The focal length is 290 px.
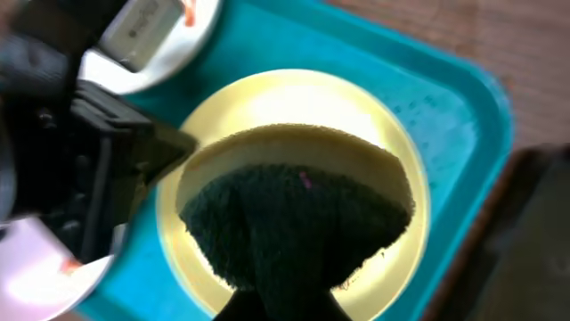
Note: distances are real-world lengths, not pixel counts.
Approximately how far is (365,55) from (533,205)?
14.9 centimetres

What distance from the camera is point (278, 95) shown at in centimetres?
22.2

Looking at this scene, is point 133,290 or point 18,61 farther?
point 133,290

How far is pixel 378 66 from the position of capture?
8.25 inches

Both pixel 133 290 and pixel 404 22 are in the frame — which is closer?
pixel 404 22

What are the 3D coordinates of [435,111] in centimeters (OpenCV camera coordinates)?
(10.7, -3.4, 20.0)

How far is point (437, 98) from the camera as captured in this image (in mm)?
200

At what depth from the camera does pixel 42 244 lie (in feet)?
0.837

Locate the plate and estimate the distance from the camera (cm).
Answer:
(391, 259), 20.2 cm

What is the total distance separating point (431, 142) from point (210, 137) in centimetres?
16.5

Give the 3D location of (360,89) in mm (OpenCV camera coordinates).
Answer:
(56, -50, 207)

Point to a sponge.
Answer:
(294, 209)

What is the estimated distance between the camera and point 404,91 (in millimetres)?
205

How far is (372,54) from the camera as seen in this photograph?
0.210 meters

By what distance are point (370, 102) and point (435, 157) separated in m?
0.058

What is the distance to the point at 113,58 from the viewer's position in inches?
4.96

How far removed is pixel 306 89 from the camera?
0.712ft

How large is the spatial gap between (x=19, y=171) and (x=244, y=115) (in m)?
0.143

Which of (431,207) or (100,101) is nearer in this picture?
(100,101)
